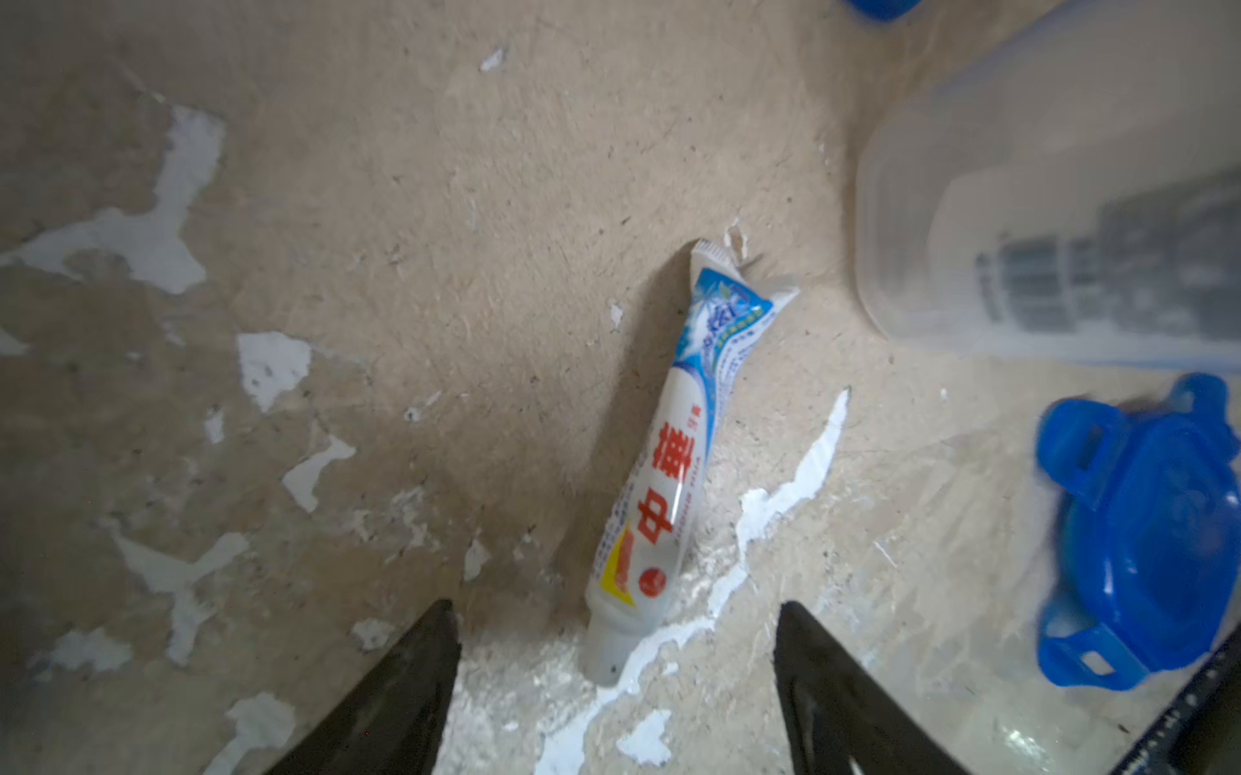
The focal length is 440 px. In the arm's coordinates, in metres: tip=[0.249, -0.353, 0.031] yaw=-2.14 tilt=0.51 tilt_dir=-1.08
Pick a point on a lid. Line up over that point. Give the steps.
Lid: at (609, 644)
Going straight down, the gripper lands at: (615, 623)
Offset right in the picture ≈ -0.001 m
Offset up in the picture ≈ -0.006 m
Picture right, in the arm's axes = (cos(yaw), sin(yaw)) = (cos(-2.14), sin(-2.14)) = (-0.539, -0.842)
Picture up, in the arm's axes = (-sin(yaw), cos(yaw)) = (0.842, -0.539)
Move = offset right × picture right + offset up × picture up = -0.001 × (-0.539, -0.842) + (-0.006) × (0.842, -0.539) = (-0.005, 0.004) m
Goal = tip + move = (0.249, -0.353) + (-0.005, 0.004) = (0.244, -0.349) m
Distance to move = √((-0.005)² + 0.004²) = 0.006 m
Lined up before moving (within 0.02 m)? 0.006 < 0.02, so yes
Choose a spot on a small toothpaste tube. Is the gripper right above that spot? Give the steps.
Small toothpaste tube: at (734, 308)
Going straight down, the gripper lands at: (615, 623)
Offset right in the picture ≈ 0.027 m
Offset up in the picture ≈ 0.065 m
Picture right, in the arm's axes = (cos(yaw), sin(yaw)) = (cos(-2.14), sin(-2.14)) = (-0.539, -0.842)
Picture up, in the arm's axes = (-sin(yaw), cos(yaw)) = (0.842, -0.539)
Move = offset right × picture right + offset up × picture up = 0.027 × (-0.539, -0.842) + 0.065 × (0.842, -0.539) = (0.040, -0.058) m
Goal = tip + move = (0.249, -0.353) + (0.040, -0.058) = (0.289, -0.411) m
Distance to move = √(0.040² + (-0.058)²) = 0.070 m
Lined up (within 0.02 m)? 0.070 ≥ 0.02, so no
